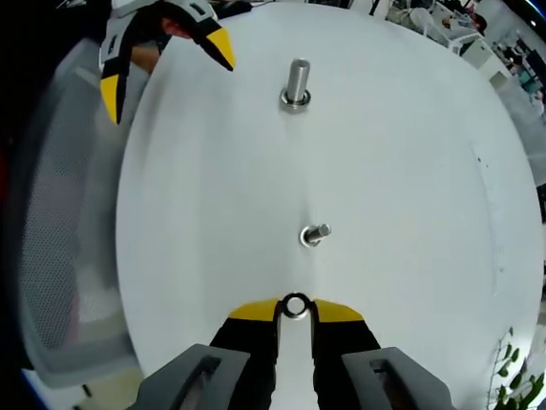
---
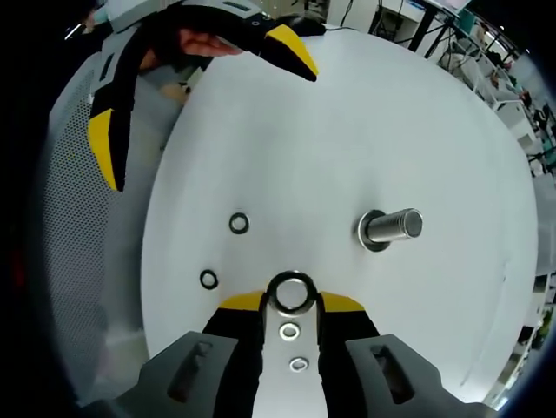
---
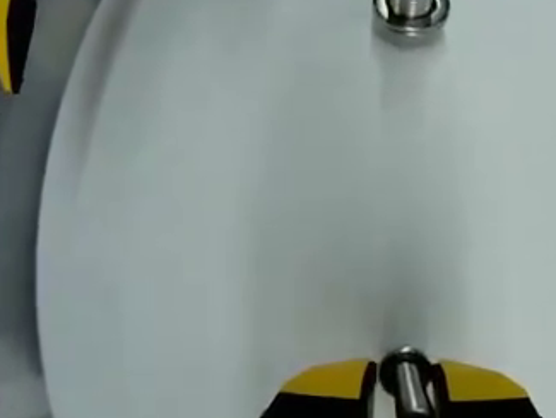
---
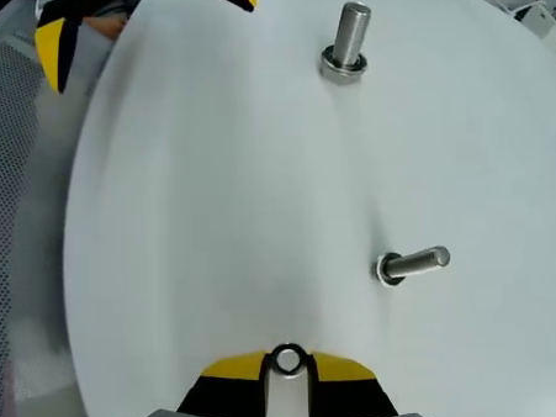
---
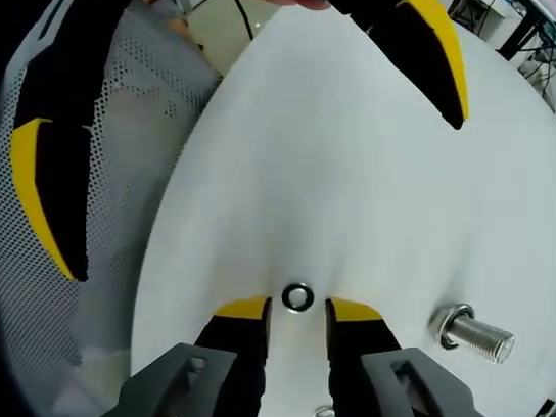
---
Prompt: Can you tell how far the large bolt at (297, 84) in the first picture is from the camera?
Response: 18.6 centimetres

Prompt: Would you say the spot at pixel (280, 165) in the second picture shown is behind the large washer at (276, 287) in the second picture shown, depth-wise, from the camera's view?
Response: yep

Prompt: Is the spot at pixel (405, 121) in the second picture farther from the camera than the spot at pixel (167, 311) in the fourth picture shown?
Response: yep

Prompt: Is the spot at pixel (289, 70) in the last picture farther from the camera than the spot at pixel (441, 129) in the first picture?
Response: nope

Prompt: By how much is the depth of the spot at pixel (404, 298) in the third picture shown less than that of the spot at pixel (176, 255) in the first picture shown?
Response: 5.3 centimetres

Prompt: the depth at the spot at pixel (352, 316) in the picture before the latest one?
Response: 13.6 centimetres

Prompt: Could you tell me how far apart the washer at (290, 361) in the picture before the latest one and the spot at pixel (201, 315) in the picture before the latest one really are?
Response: 5.6 centimetres

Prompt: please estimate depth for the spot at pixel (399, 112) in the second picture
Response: 18.0 centimetres

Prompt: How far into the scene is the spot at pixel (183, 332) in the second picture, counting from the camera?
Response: 14.1 centimetres

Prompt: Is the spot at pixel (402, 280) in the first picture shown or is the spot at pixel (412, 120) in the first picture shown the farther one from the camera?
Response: the spot at pixel (412, 120) in the first picture shown

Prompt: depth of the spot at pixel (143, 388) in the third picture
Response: 15.9 centimetres

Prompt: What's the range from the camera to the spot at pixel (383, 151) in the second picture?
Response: 17.0 centimetres

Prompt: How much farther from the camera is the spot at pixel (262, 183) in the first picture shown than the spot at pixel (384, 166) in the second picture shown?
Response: 3.6 centimetres

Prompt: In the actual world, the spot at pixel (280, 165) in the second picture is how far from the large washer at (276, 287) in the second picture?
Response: 10.6 centimetres

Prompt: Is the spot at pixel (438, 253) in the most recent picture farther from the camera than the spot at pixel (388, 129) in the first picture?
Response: nope

